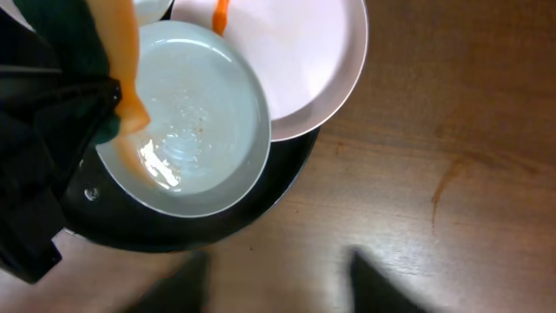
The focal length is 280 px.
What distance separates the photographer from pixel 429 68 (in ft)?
1.002

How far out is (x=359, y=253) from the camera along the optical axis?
1.117ft

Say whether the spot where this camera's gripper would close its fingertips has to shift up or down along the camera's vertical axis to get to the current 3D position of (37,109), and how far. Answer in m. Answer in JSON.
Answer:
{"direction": "up", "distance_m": 0.054}

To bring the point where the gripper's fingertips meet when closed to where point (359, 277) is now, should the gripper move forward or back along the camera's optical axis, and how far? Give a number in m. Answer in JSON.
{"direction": "back", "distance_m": 0.024}

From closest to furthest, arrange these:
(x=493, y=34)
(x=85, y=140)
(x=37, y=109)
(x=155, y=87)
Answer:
(x=37, y=109), (x=85, y=140), (x=155, y=87), (x=493, y=34)

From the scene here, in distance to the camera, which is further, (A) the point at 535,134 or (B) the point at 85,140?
(A) the point at 535,134

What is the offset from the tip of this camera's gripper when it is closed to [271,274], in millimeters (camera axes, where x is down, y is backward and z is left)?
(109, -246, 5)

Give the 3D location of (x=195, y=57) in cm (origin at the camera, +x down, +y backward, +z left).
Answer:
(-9.5, -27.4, 7.7)

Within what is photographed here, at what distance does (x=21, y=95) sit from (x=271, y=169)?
22.5 centimetres

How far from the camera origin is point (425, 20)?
0.975ft

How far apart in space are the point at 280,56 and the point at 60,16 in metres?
0.186

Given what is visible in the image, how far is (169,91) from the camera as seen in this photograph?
0.912 ft

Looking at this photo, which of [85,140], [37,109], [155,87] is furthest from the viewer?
[155,87]

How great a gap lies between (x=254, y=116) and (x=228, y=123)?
0.090 feet

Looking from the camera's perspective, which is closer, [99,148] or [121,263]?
[99,148]

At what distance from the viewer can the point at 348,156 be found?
31.9cm

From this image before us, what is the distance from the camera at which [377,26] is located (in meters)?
0.297

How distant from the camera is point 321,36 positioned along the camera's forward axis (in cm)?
27.4

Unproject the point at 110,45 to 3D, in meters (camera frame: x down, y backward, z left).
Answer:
(-0.061, -0.155, 0.092)

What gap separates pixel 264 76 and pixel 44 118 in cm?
19.9

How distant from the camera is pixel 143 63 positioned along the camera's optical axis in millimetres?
264

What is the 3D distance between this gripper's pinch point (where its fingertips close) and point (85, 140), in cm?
12.8

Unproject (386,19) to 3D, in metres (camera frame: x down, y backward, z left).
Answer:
(-0.144, -0.296, -0.117)

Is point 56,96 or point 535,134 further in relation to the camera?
point 535,134

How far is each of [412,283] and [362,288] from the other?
0.343 meters

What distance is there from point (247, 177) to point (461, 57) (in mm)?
266

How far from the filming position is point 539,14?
0.983 feet
